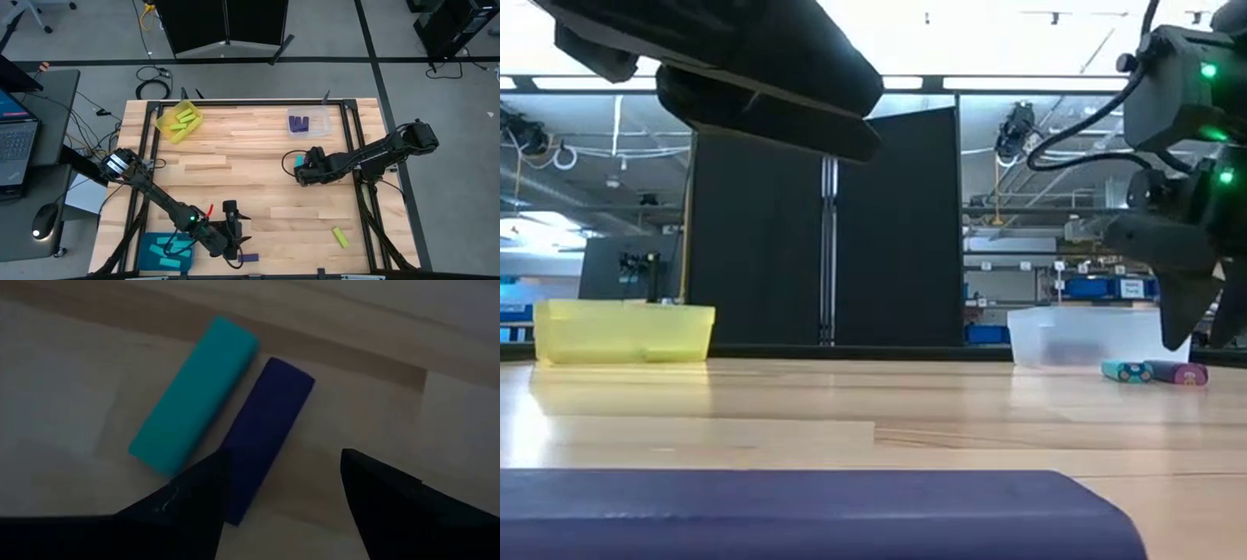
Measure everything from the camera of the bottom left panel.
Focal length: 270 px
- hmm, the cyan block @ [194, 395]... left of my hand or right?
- Left.
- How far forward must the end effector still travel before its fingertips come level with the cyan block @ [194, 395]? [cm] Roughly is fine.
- About 2cm.
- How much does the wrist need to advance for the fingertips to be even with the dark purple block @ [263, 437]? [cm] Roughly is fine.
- About 1cm.
